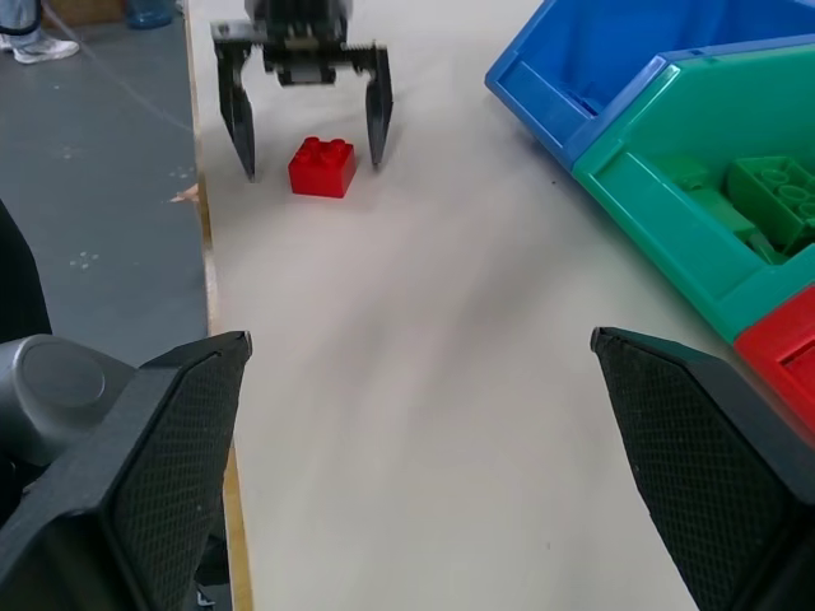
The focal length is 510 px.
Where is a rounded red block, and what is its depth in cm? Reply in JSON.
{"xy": [324, 166], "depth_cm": 28.0}
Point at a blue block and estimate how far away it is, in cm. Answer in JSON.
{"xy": [583, 56], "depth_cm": 33.0}
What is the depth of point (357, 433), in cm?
19.5
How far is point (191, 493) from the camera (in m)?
0.073
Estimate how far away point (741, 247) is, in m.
0.194
